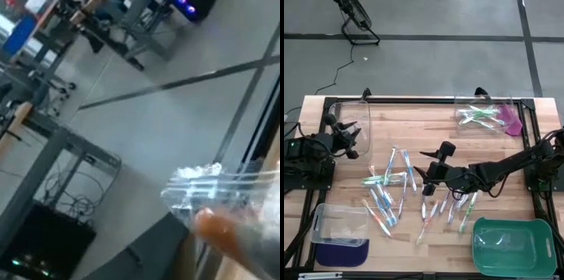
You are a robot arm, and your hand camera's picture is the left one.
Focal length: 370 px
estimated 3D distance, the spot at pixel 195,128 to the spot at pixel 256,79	0.53 m
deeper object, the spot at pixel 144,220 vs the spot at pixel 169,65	the spot at pixel 169,65
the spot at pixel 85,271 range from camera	2.72 m
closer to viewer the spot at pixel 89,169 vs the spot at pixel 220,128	the spot at pixel 220,128
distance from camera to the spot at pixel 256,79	2.19 m
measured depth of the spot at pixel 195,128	2.49 m
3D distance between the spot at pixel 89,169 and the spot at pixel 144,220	1.17 m
